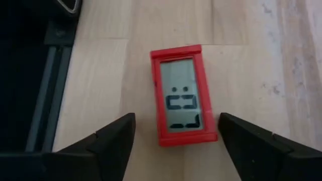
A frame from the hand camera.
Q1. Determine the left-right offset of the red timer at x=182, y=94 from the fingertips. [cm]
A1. right 0.3 centimetres

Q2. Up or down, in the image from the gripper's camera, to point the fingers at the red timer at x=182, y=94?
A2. up

